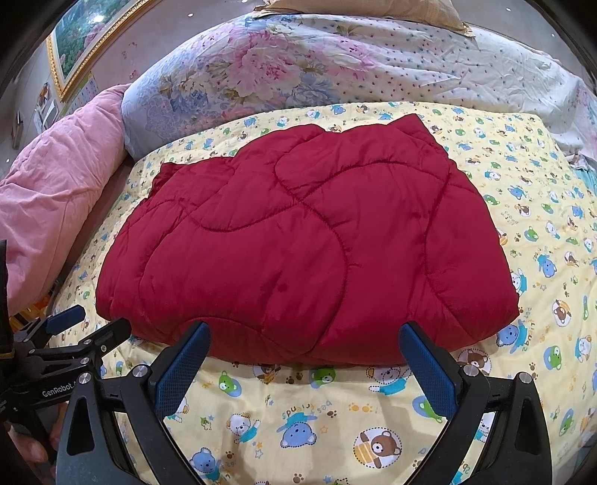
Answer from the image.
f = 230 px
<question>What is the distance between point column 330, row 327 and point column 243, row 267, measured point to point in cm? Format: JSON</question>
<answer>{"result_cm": 7.4}</answer>
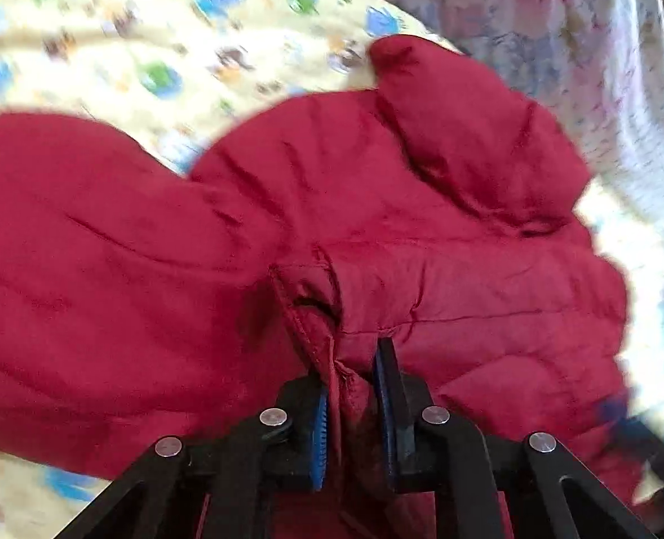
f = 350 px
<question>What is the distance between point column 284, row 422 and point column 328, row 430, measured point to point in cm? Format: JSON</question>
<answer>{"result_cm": 2.2}</answer>
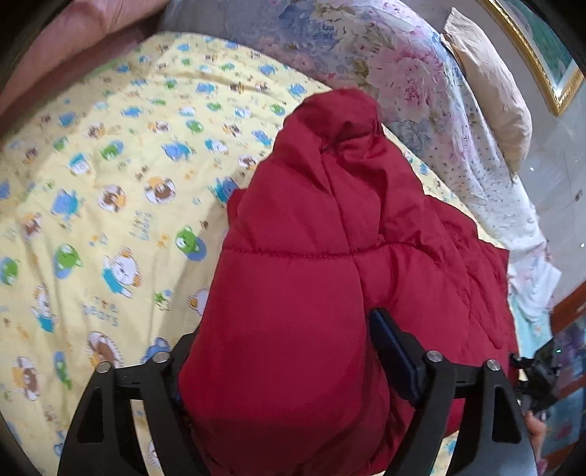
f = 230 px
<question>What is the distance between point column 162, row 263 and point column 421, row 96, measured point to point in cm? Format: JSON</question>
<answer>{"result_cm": 66.1}</answer>
